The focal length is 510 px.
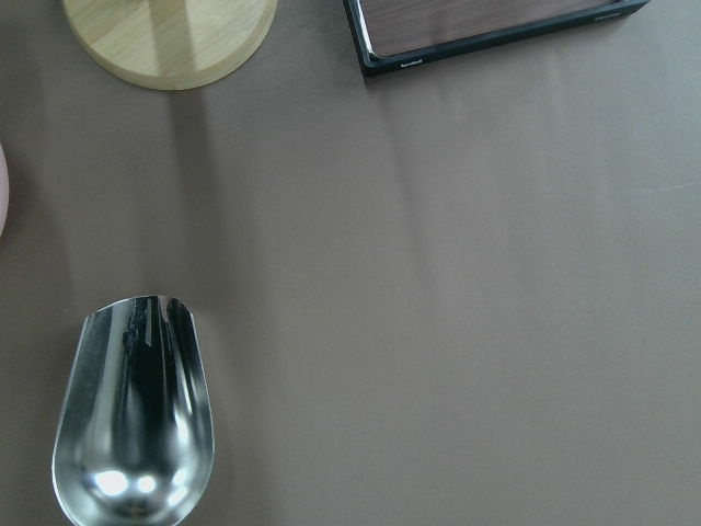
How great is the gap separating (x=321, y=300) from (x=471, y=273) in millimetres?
108

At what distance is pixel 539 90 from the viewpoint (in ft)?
1.21

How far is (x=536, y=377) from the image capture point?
1.173ft

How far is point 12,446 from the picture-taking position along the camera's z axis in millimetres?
341

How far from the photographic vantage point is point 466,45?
0.36 meters

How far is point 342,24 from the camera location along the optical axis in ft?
1.20

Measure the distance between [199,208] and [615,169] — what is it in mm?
299

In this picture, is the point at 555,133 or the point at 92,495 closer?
the point at 92,495

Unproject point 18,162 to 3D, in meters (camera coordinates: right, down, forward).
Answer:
(-0.232, -0.069, 0.351)

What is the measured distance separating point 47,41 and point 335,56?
20.3 cm

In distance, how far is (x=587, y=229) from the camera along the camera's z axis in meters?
0.36

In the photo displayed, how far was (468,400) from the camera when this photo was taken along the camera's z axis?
35.5 centimetres

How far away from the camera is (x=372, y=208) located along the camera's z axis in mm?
359

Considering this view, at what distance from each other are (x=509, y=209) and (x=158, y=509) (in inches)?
12.01

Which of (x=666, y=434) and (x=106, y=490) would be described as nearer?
(x=106, y=490)

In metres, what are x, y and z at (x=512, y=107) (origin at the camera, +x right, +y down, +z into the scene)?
(0.116, -0.111, 0.367)

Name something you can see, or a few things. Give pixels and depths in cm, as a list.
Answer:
- metal scoop (131, 426): 31.8 cm

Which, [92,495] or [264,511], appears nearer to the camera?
[92,495]
